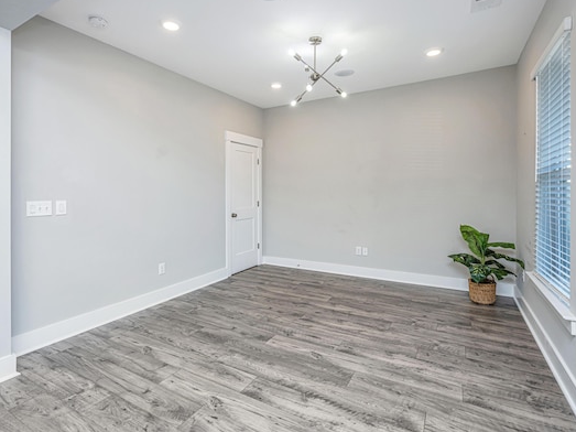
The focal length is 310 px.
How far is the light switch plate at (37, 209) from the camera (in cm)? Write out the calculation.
Edges: (25, 209), (52, 208)
Actual span ≈ 22.8 cm
Span in pixels = √((52 - 25)² + (209 - 208)²) = 27 px
Depth = focal length · actual span / span in pixels = 310 · 22.8 / 27 = 261.8 cm
